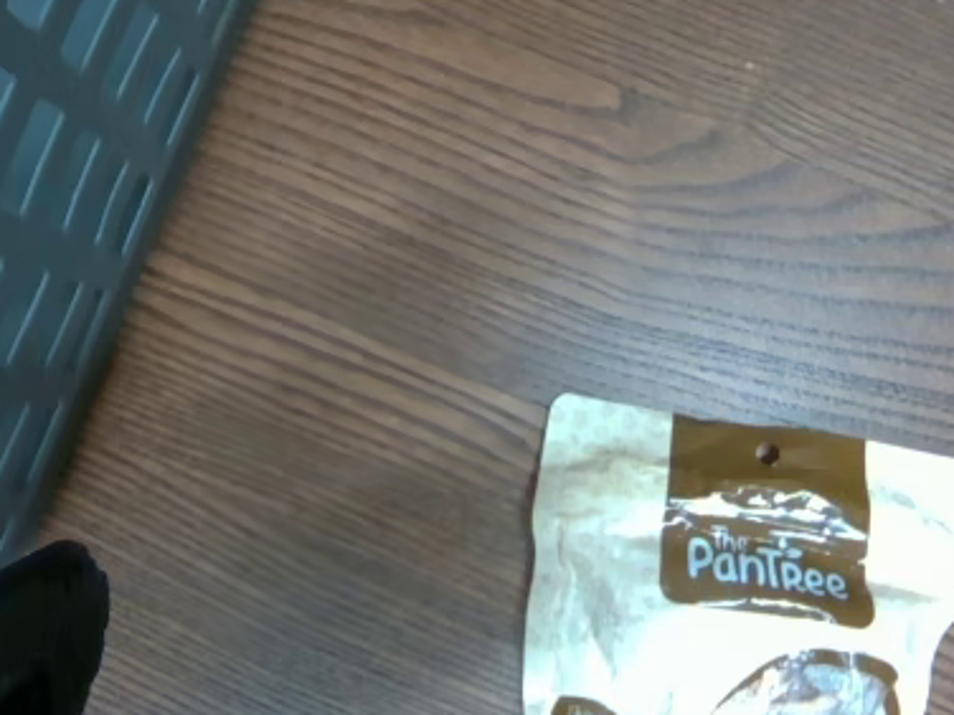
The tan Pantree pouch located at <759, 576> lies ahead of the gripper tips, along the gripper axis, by 13.5 cm.
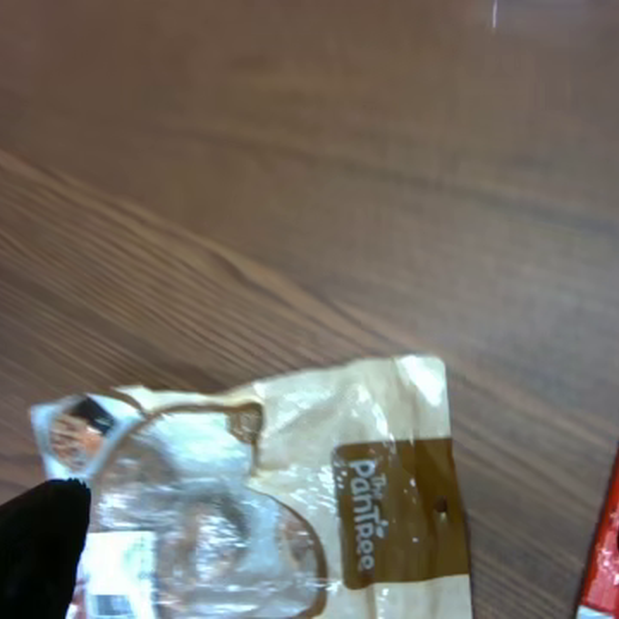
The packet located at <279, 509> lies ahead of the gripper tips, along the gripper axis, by 14.6 cm.
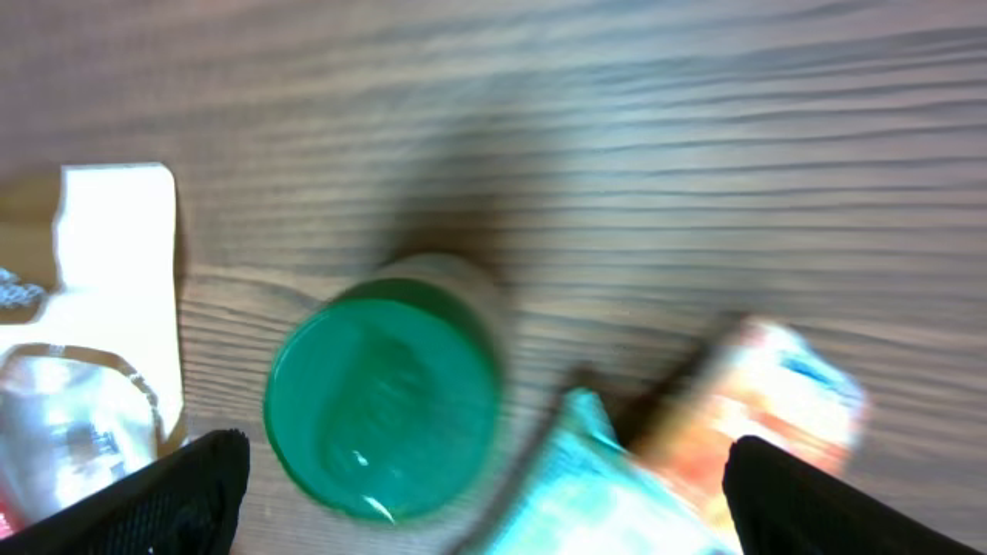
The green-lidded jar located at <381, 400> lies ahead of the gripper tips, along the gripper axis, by 3.5 cm.
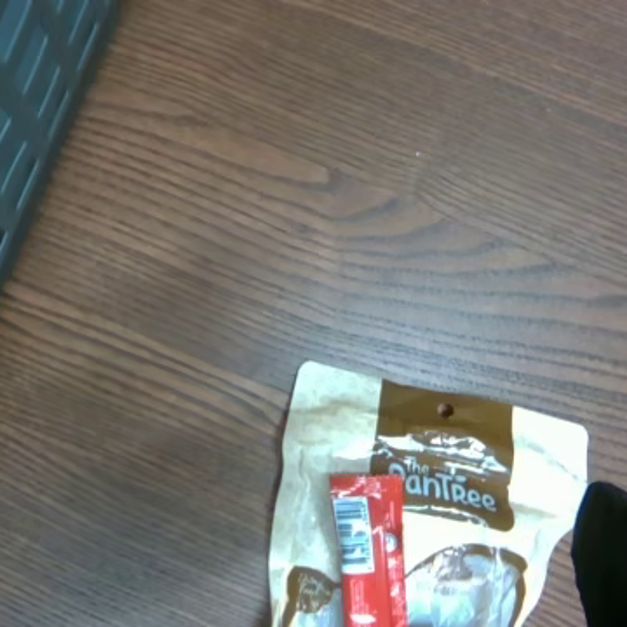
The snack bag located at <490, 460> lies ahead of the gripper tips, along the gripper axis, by 14.7 cm.
